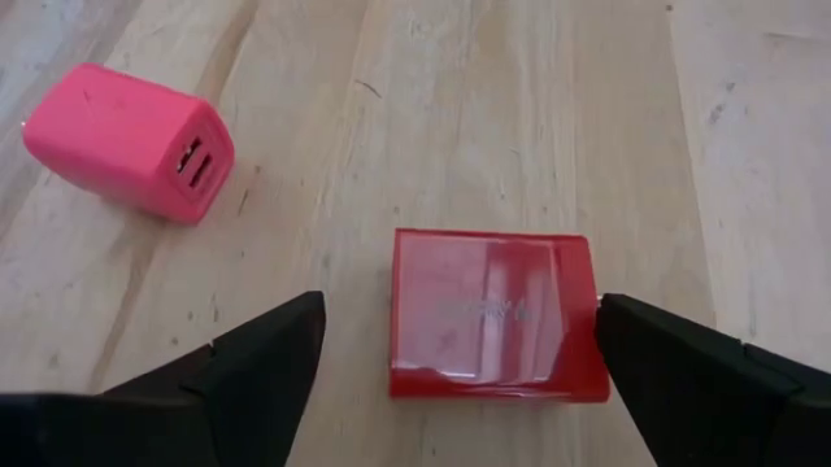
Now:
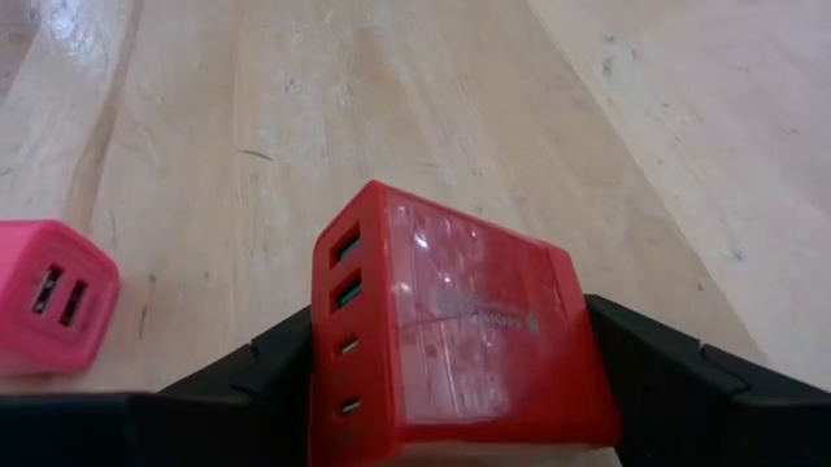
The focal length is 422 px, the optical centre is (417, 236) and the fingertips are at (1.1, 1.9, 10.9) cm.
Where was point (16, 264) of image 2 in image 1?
[177, 132]
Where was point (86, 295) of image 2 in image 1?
[209, 167]
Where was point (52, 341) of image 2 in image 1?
[180, 196]
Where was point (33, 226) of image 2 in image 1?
[192, 103]
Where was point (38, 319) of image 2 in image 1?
[177, 177]
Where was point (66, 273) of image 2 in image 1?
[202, 146]
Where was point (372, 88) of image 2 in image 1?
[487, 58]
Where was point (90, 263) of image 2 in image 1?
[218, 143]
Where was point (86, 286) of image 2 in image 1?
[211, 159]
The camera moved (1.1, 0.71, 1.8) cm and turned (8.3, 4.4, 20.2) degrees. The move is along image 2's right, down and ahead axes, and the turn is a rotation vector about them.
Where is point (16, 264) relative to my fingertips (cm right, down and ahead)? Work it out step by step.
Match in image 1: (177, 132)
Lens distortion: small
With the camera's turn undone = (177, 132) rotated by (-8.3, -4.4, -20.2) degrees = (124, 288)
Disparity in x = 124 - 16 = 108 px
Pixels from centre = 124 - 417 = -293 px
Depth = (focal length * move right - pixels from centre * move ahead) / disparity = (422 * 1.1 - (-293) * 1.8) / 108 = (464.2 - (-527.4)) / 108 = 991.6 / 108 = 9.2 cm
Right of the camera = (x - centre x) * depth / focal length = (16 - 417) * 9.2 / 422 = -8.7 cm
Down from the camera = (y - centre y) * depth / focal length = (264 - 236) * 9.2 / 422 = 0.6 cm
From the fingertips = (right, down, depth) - fingertips = (-8.7, 0.6, 9.2) - (1.1, 1.9, 10.9) = (-9.8, -1.3, -1.7) cm
If I closed now, would that point be between the fingertips? no
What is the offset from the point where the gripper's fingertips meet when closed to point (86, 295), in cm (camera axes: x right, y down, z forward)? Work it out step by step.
Match in image 1: (209, 167)
Lens distortion: small
With the camera's turn undone = (209, 167) rotated by (-8.3, -4.4, -20.2) degrees = (167, 311)
Disparity in x = 167 - 86 = 81 px
Pixels from centre = 167 - 417 = -250 px
Depth = (focal length * move right - pixels from centre * move ahead) / disparity = (422 * 1.1 - (-250) * 1.8) / 81 = (464.2 - (-450)) / 81 = 914.2 / 81 = 11.3 cm
Right of the camera = (x - centre x) * depth / focal length = (86 - 417) * 11.3 / 422 = -8.9 cm
Down from the camera = (y - centre y) * depth / focal length = (295 - 236) * 11.3 / 422 = 1.6 cm
From the fingertips = (right, down, depth) - fingertips = (-8.9, 1.6, 11.3) - (1.1, 1.9, 10.9) = (-10.0, -0.3, 0.4) cm
If I closed now, would that point be between the fingertips? no
